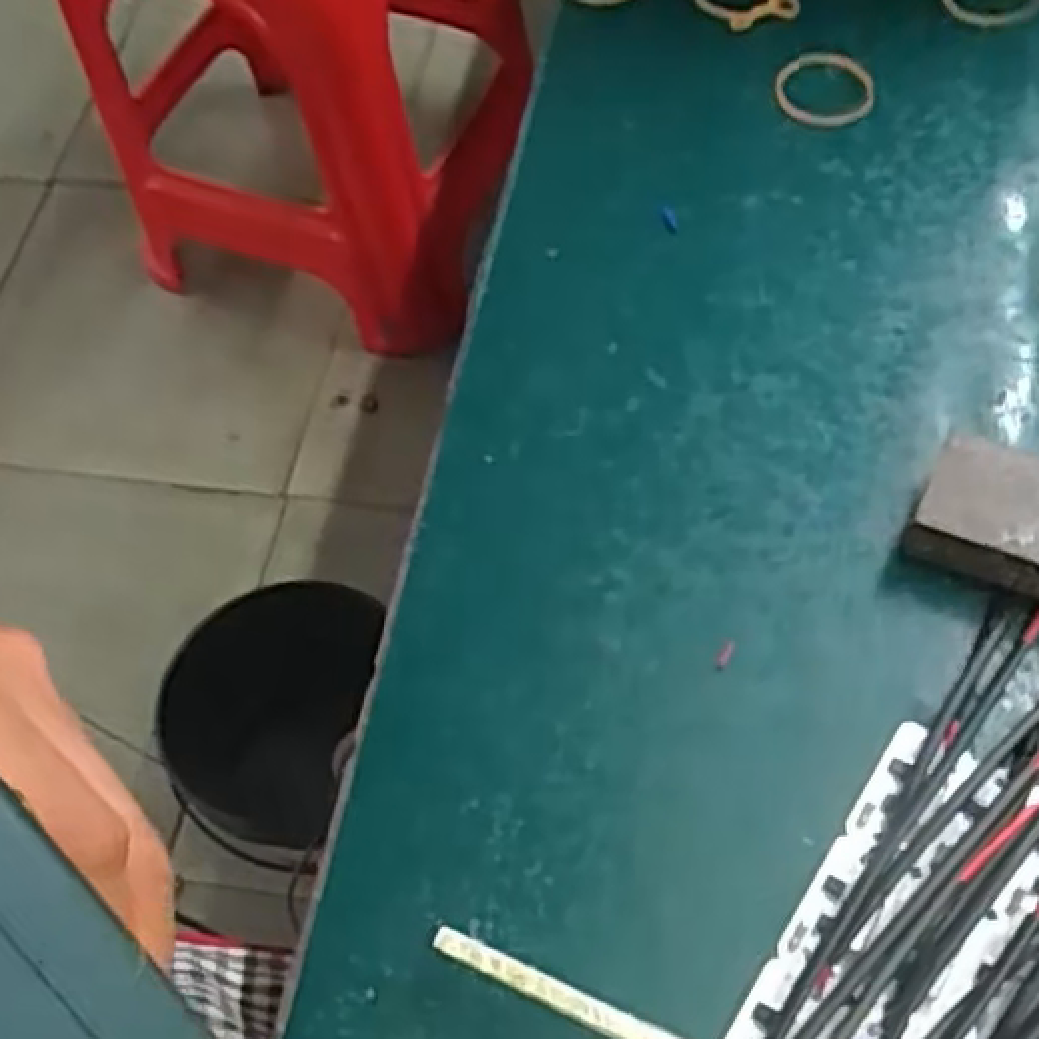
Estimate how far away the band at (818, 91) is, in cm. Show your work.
Edges: (771, 91), (877, 91)
Actual size ≈ 3.6 cm
Size in pixels = 877 - 771 = 106 px
Focal length ≈ 1190 px
Depth = focal length · actual size / size in pixels = 1190 · 3.6 / 106 = 40.4 cm
